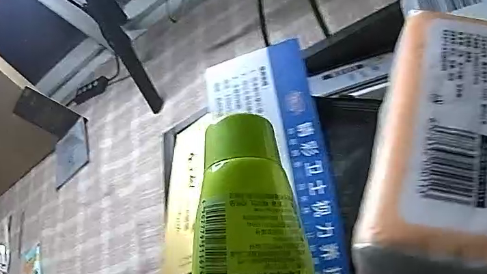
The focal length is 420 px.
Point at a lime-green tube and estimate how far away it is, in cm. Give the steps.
Position in the image: (246, 234)
Edges: (194, 234), (297, 216)
Span in the image = √((297 − 194)² + (234 − 216)²) = 105 px
True span ≈ 3.4 cm
Depth = focal length × true span ÷ span in the image = 420 × 3.4 ÷ 105 = 13.6 cm
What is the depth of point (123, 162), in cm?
44.8
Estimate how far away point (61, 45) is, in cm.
59.4
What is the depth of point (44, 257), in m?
0.484
